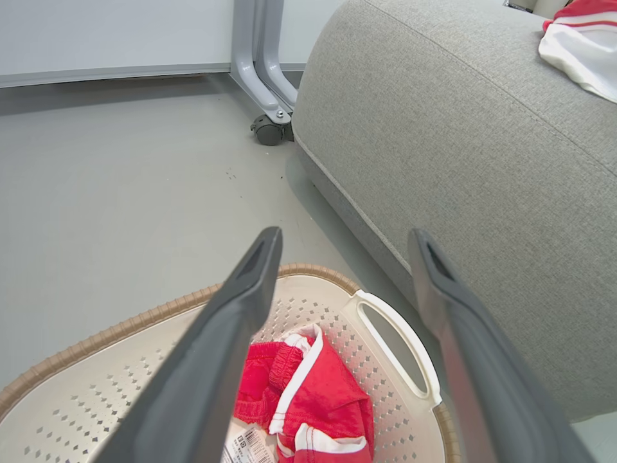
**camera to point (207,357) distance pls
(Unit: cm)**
Depth: 6.5 cm.

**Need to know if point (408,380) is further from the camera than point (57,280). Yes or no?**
No

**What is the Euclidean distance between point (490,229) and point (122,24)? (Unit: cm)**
approx 63.3 cm

